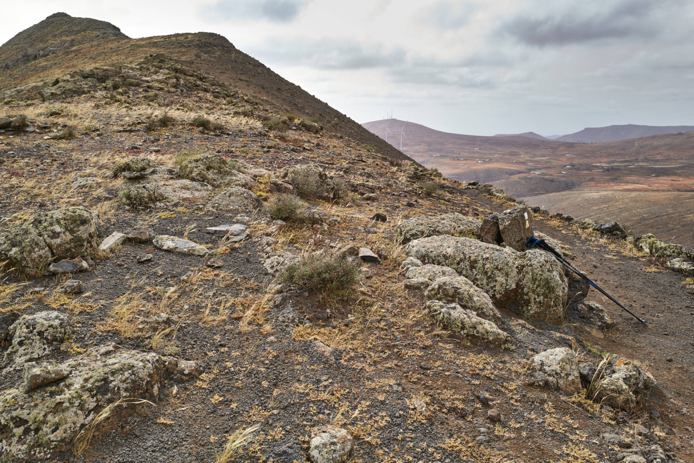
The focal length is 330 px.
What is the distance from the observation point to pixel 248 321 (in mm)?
4301

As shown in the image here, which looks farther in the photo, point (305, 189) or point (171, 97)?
point (171, 97)

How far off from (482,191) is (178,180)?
16.3 metres

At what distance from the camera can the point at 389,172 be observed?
16578mm

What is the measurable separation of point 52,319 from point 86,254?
1984 millimetres

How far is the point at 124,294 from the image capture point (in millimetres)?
4371

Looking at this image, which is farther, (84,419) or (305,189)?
(305,189)

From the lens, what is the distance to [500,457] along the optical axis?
2996mm

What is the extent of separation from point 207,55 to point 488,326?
1785 inches

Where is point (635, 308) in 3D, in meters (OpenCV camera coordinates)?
(6.97, 1.87, 7.97)

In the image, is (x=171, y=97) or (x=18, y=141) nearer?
(x=18, y=141)

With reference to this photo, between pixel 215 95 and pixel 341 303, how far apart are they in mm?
23663

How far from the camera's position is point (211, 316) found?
4277mm

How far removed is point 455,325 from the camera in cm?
460

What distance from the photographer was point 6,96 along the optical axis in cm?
1948

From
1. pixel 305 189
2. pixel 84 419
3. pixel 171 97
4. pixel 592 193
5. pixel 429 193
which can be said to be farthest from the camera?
pixel 592 193

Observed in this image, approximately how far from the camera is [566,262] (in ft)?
22.4

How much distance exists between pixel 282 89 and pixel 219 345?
40718 mm

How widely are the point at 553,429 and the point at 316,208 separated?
22.3ft

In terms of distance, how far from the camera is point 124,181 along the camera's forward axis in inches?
322

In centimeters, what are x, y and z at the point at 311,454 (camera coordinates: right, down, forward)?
(-30, 185, 273)

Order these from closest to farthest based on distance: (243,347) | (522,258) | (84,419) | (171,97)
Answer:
(84,419) < (243,347) < (522,258) < (171,97)

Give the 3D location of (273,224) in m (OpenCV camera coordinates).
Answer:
(-1.56, -0.14, 7.04)
